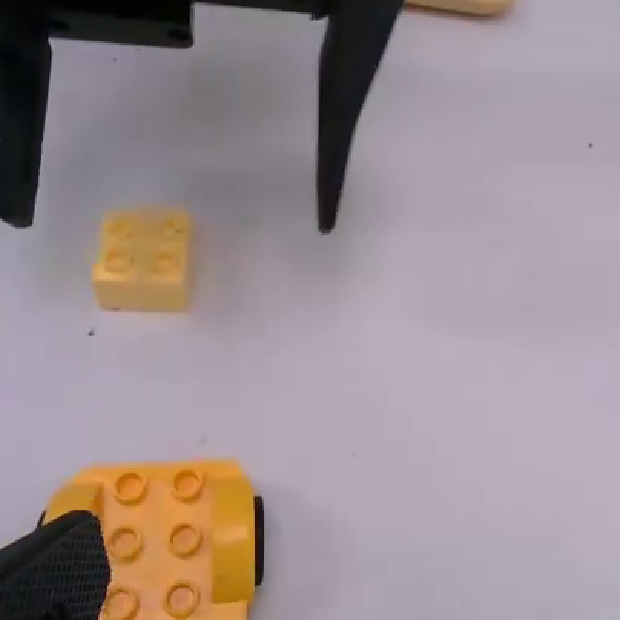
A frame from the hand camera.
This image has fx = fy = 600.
1. If the hand keeps moving straight where it points, how far until the fingertips are level with the block seen at column 143, row 273? Reply in plain English.
About 5.2 in.
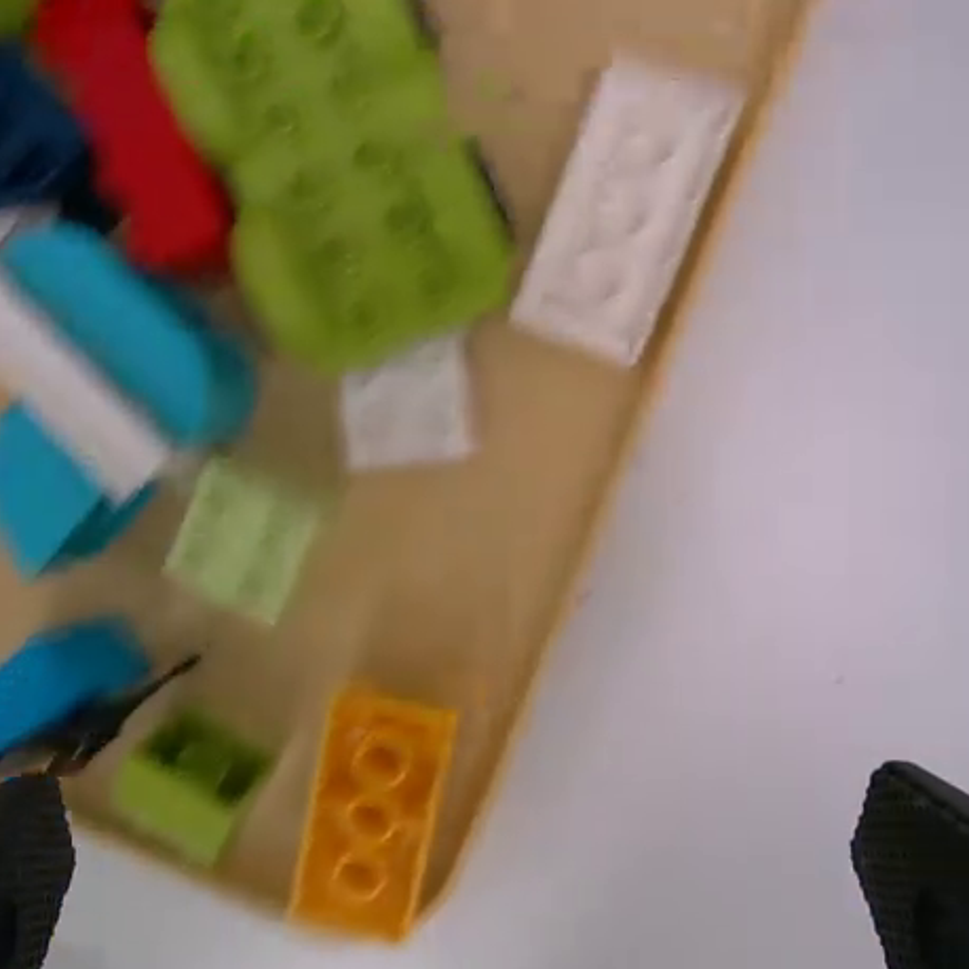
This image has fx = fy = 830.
2. If the hand keeps moving straight where it points, how far until the fingertips are level with the green block seen at column 182, row 786? Reply in plain English.
About 3.4 in.
